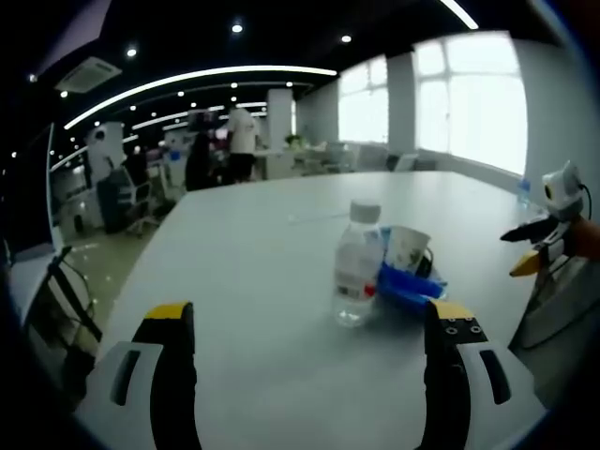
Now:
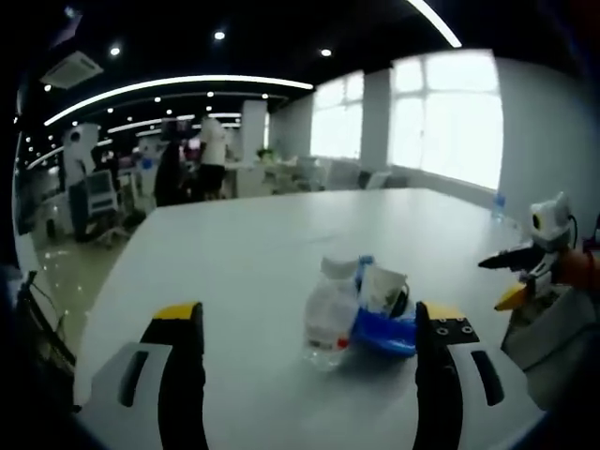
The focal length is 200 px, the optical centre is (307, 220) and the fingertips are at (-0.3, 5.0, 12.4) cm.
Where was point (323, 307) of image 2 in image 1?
[352, 255]
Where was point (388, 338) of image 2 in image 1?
[414, 293]
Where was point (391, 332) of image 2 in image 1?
[416, 288]
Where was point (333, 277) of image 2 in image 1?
[360, 220]
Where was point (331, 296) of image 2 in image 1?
[359, 243]
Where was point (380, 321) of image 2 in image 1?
[405, 277]
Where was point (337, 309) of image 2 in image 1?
[365, 257]
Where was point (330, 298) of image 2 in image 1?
[358, 246]
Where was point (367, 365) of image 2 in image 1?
[392, 321]
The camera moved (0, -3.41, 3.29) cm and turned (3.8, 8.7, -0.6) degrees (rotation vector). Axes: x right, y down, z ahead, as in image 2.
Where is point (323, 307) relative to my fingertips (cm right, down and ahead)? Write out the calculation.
Match in image 1: (352, 255)
Lens distortion: too large to triangulate
Estimated depth ≈ 17.0 cm
Right of the camera ≈ 1.5 cm
Down from the camera ≈ 8.0 cm
From the fingertips = (right, down, depth) − fingertips = (1.5, 8.0, 17.0) − (-0.3, 5.0, 12.4) = (1.8, 3.0, 4.6) cm
Between the fingers? no
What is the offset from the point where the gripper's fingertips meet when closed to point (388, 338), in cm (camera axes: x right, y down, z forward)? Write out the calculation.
Match in image 1: (414, 293)
Lens distortion: too large to triangulate
Estimated depth ≈ 20.1 cm
Right of the camera ≈ 10.1 cm
Down from the camera ≈ 14.8 cm
From the fingertips = (right, down, depth) − fingertips = (10.1, 14.8, 20.1) − (-0.3, 5.0, 12.4) = (10.4, 9.8, 7.7) cm
Between the fingers? no
